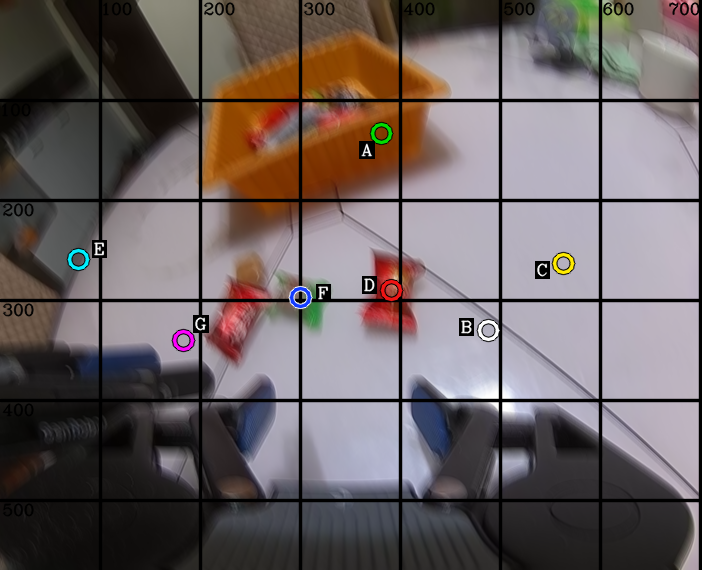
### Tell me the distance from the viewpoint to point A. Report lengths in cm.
27.9

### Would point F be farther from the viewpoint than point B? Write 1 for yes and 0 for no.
1

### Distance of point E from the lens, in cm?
41.9

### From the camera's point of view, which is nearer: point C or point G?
point C

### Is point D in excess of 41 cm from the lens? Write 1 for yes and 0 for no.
0

